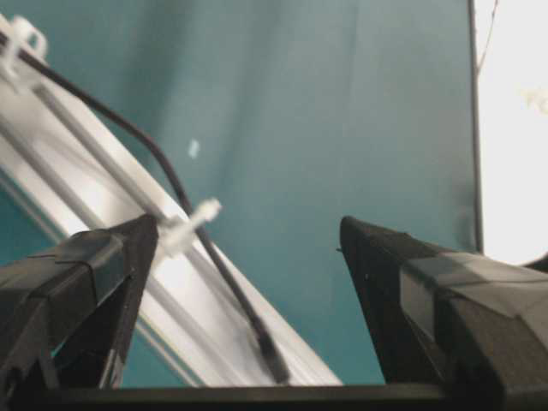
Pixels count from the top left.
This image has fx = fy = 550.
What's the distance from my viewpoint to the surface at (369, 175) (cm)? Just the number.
43
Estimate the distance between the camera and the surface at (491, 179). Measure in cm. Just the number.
49
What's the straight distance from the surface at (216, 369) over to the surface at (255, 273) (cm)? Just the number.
8
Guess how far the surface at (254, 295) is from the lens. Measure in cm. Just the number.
31
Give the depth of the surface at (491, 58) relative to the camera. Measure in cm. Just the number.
56
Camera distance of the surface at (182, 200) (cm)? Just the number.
30
